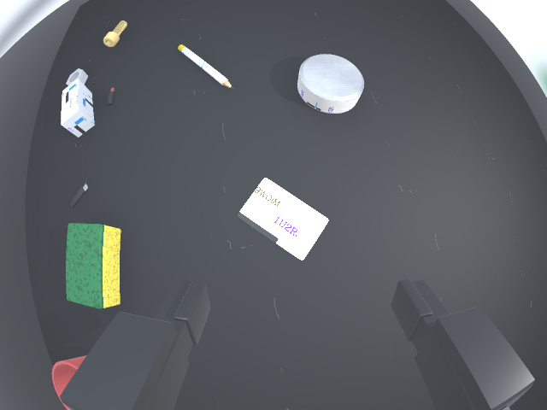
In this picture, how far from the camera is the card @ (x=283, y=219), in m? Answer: 0.255 m
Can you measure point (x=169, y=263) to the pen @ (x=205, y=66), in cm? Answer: 26.9 cm
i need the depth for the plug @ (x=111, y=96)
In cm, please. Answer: 28.6 cm
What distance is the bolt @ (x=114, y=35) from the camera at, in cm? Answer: 30.6 cm
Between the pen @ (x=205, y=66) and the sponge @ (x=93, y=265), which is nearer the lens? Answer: The sponge
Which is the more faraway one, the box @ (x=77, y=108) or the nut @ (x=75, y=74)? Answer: The nut
